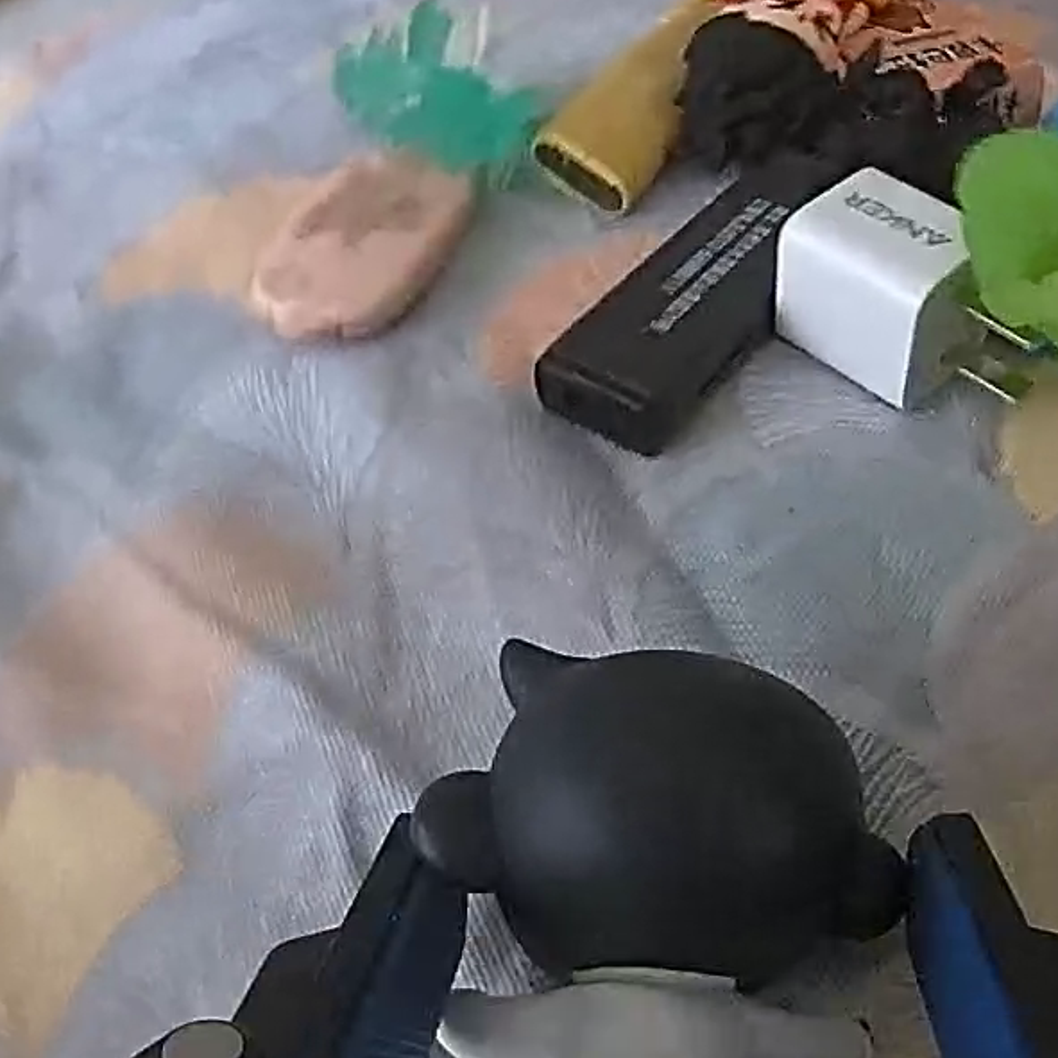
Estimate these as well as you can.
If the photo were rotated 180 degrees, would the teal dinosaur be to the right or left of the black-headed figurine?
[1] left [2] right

2

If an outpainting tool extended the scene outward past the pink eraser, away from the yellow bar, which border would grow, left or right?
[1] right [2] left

2

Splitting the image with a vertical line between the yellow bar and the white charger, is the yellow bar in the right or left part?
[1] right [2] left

2

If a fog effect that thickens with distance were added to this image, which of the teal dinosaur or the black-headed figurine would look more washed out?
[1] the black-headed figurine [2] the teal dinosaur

2

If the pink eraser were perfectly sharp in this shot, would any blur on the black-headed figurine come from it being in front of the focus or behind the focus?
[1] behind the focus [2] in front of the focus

2

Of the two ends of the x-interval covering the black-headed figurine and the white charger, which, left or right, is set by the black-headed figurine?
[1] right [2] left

2

